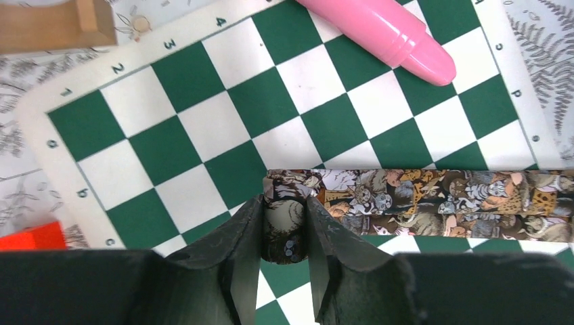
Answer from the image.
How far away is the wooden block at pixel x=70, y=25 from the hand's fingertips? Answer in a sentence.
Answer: The fingertips are 16.5 centimeters from the wooden block at pixel x=70, y=25.
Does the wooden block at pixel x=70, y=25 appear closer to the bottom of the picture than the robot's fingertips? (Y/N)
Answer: N.
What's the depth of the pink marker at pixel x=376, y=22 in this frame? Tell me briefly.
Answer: Close to 17.3 centimeters.
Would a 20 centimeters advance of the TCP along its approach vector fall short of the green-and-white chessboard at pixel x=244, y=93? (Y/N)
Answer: N
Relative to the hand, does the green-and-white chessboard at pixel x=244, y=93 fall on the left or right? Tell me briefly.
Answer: Left.
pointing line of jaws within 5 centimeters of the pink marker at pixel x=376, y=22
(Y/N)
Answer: N
